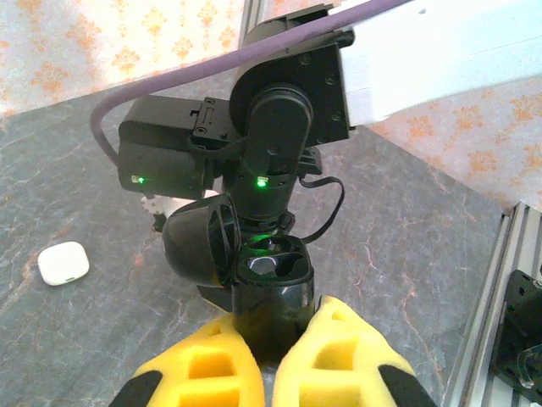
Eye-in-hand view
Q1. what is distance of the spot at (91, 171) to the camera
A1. The depth is 474mm.

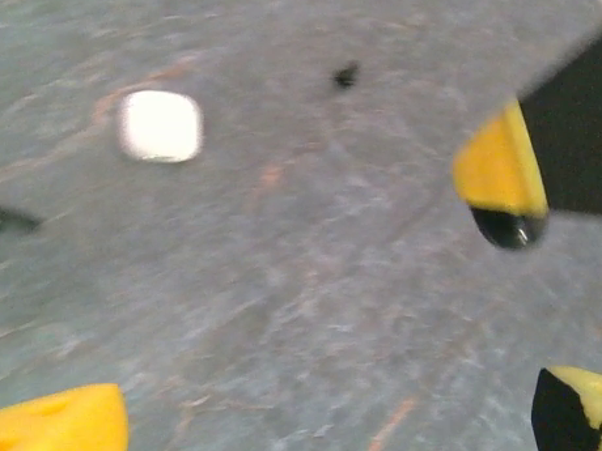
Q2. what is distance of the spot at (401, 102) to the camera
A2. The depth is 424mm.

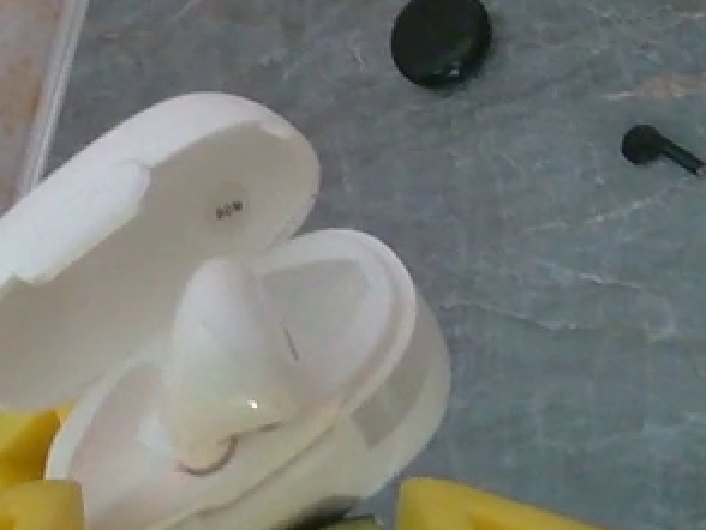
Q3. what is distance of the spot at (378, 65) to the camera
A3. The depth is 480mm.

